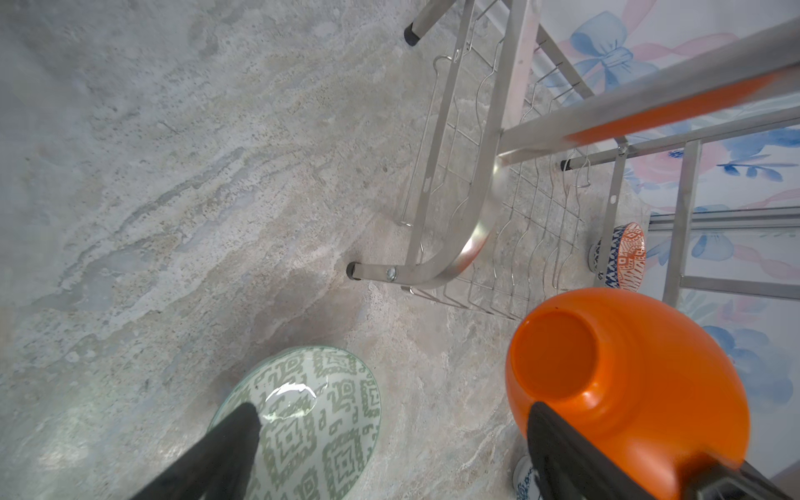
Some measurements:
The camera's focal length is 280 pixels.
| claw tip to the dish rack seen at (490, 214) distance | 97 millimetres |
